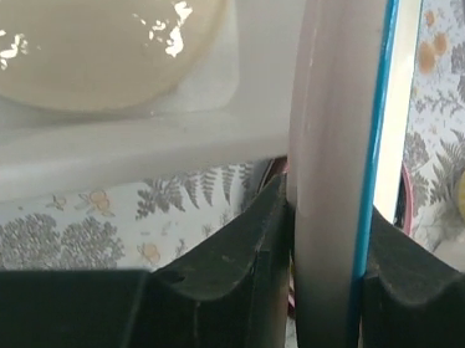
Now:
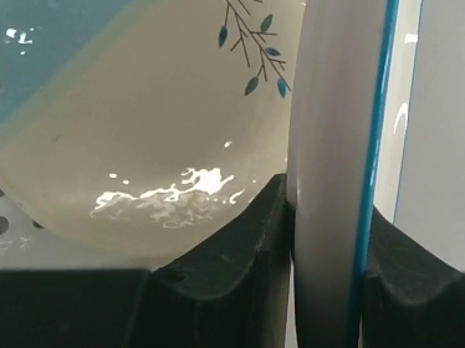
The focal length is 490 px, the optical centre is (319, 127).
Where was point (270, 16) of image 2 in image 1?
out of view
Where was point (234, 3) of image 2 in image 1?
out of view
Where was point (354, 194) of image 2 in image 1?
moved
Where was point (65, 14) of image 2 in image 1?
out of view
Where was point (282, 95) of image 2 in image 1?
out of view
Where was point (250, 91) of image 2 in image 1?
out of view
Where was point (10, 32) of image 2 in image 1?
out of view
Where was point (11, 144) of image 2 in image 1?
out of view
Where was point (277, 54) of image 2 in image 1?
out of view
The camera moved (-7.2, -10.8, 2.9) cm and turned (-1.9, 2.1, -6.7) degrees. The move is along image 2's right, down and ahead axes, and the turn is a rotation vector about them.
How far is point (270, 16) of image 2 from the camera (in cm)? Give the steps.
Same point in image 1: out of view, so can't triangulate
Depth: about 30.1 cm
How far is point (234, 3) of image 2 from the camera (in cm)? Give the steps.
Same point in image 1: out of view, so can't triangulate
Depth: about 28.2 cm
